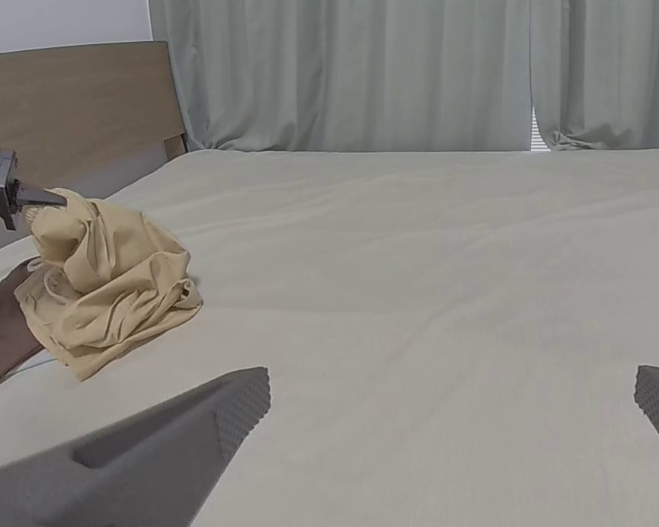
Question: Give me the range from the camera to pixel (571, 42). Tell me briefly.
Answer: Depth: 102 centimetres.

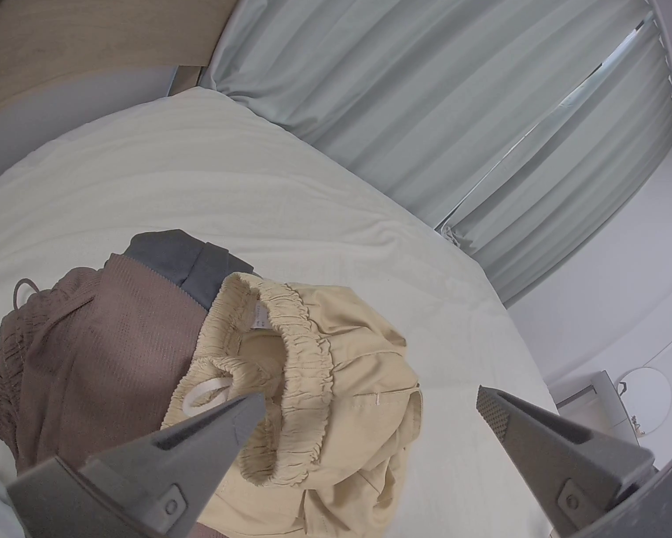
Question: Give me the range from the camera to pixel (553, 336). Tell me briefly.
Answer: Depth: 146 centimetres.

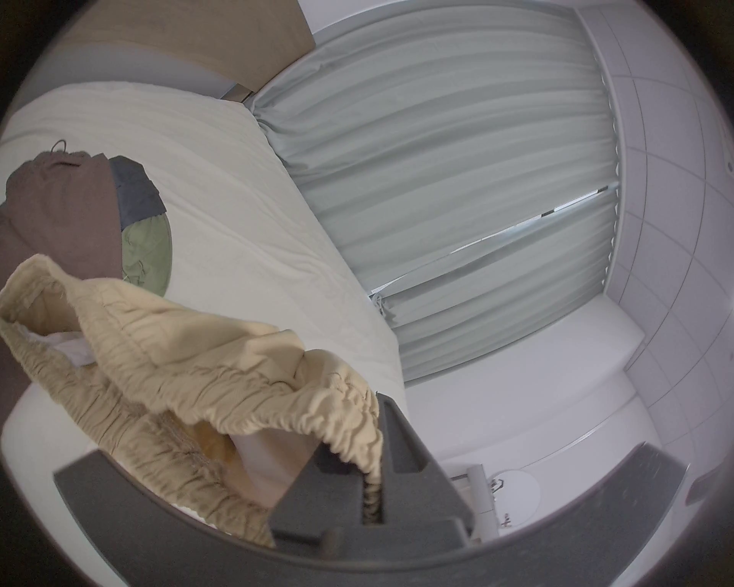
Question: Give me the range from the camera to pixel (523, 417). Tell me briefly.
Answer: Depth: 146 centimetres.

